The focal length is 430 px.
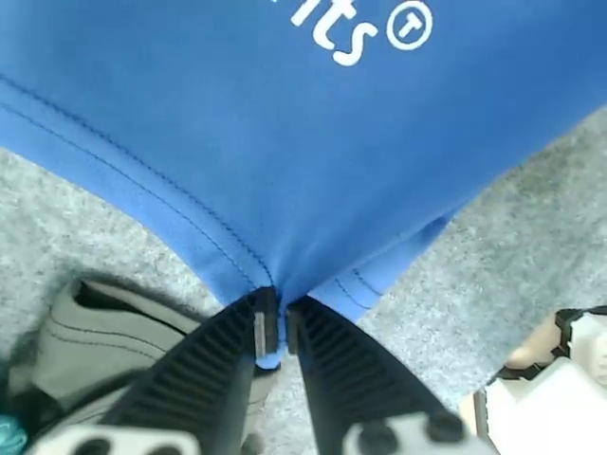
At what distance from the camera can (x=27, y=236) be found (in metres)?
0.147

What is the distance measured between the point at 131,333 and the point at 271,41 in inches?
4.71

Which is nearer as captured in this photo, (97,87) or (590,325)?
(97,87)

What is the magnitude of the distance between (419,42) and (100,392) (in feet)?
0.562

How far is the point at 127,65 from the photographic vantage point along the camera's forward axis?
11.7 cm

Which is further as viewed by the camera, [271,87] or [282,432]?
[282,432]

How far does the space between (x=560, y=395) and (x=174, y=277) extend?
17.1cm

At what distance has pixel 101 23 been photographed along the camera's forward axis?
4.38 inches

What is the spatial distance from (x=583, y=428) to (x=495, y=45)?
15.6 cm

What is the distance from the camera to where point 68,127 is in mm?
122

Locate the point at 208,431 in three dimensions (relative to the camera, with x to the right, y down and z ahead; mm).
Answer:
(-17, 38, 80)

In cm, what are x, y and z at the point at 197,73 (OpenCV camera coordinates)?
(-2.9, -4.3, 12.0)

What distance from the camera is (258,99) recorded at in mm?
125

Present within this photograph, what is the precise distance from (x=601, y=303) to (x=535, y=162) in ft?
0.331

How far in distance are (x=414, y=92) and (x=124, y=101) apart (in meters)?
0.085

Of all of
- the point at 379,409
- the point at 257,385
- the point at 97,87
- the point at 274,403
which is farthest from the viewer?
the point at 274,403

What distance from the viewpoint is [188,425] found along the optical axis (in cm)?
8.1

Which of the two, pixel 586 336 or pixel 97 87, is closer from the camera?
pixel 97 87

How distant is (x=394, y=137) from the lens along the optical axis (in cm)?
13.4

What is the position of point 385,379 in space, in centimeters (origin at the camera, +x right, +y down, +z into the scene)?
(1.8, 3.2, 9.2)

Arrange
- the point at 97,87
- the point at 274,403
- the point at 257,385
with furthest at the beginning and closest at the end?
1. the point at 274,403
2. the point at 257,385
3. the point at 97,87

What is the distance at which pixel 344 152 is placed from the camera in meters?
0.135

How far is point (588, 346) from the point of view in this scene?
0.706ft
